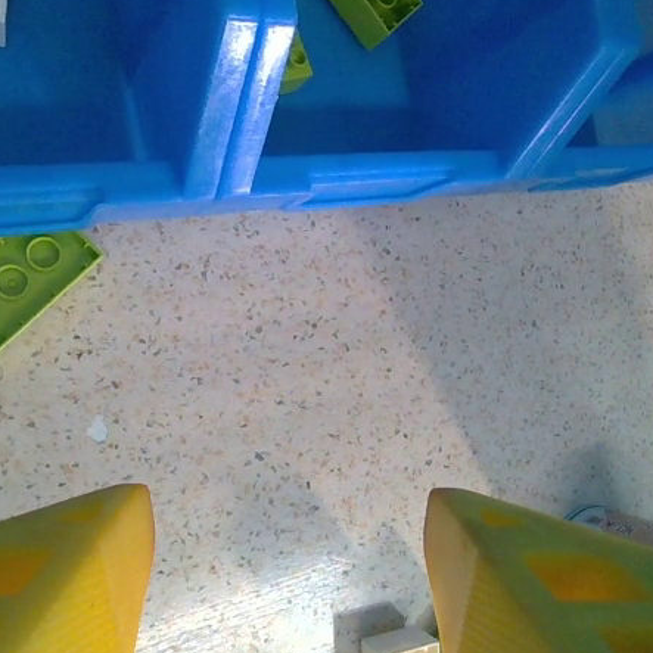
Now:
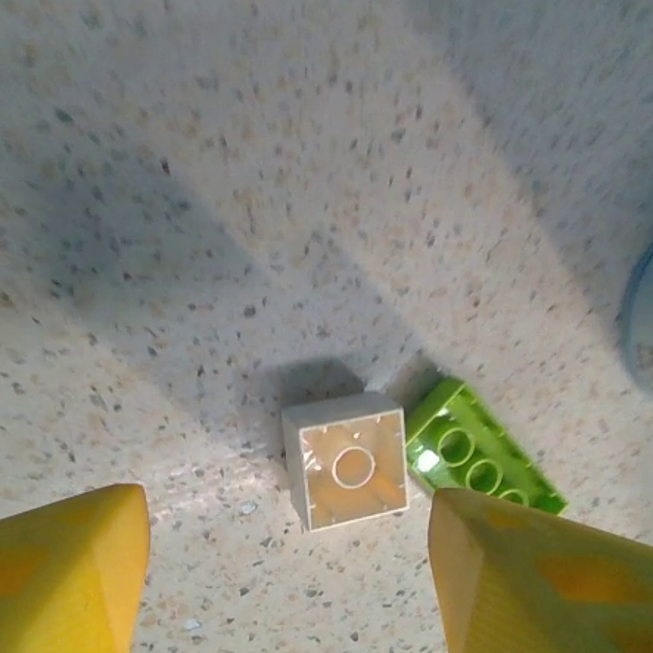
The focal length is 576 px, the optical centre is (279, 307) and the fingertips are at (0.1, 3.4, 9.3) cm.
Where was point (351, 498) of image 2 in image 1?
out of view
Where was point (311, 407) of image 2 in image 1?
[380, 638]
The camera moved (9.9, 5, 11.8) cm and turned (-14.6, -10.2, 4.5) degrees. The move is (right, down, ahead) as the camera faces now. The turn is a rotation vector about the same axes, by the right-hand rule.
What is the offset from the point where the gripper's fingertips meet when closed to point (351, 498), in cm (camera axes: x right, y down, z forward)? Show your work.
Match in image 1: out of view, so can't triangulate
Depth by eye ≈ 16.5 cm
Right of the camera = (x - centre x) * depth / focal length = (351 - 279) * 16.5 / 576 = 2.1 cm
Down from the camera = (y - centre y) * depth / focal length = (498 - 307) * 16.5 / 576 = 5.5 cm
From the fingertips = (right, down, depth) - fingertips = (2.1, 5.5, 16.5) - (0.1, 3.4, 9.3) = (2.0, 2.1, 7.2) cm
Between the fingers? no
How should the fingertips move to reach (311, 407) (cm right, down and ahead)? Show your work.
Match in image 1: (380, 638)
Lens distortion: small
Without the rotation = (380, 638) rotated by (14.6, 10.2, -4.5) degrees = (493, 463)
Shift in x = 493 - 311 = 182 px
Pixels from centre = 493 - 279 = 214 px
Depth = (focal length * move right - pixels from centre * move ahead) / shift = (576 * 9.9 - 214 * 11.8) / 182 = (5702.4 - 2525.2) / 182 = 3177.2 / 182 = 17.5 cm
Right of the camera = (x - centre x) * depth / focal length = (311 - 279) * 17.5 / 576 = 1.0 cm
Down from the camera = (y - centre y) * depth / focal length = (407 - 307) * 17.5 / 576 = 3.0 cm
From the fingertips = (right, down, depth) - fingertips = (1.0, 3.0, 17.5) - (0.1, 3.4, 9.3) = (0.9, -0.4, 8.2) cm
Between the fingers? no
